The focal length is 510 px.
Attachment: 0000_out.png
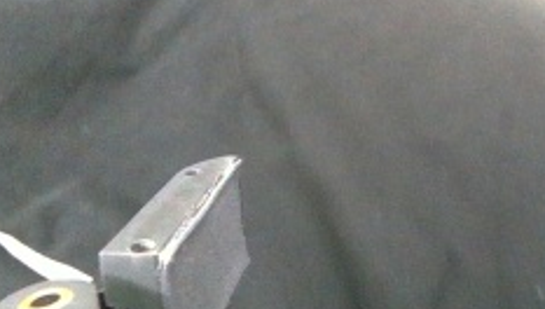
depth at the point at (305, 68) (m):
0.200
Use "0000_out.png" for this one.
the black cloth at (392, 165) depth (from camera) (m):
0.172
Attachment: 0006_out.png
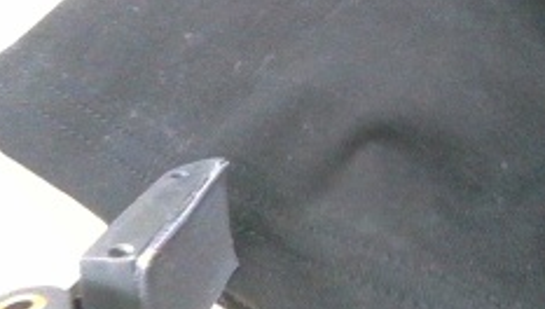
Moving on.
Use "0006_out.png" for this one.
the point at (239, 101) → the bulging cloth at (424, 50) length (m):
0.046
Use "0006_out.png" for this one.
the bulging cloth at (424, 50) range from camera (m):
0.119
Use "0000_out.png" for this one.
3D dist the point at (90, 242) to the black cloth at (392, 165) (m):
0.103
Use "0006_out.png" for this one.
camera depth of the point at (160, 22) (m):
0.136
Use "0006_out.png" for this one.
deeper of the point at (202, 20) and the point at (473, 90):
point at (202, 20)
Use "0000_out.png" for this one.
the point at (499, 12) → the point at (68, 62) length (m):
0.178
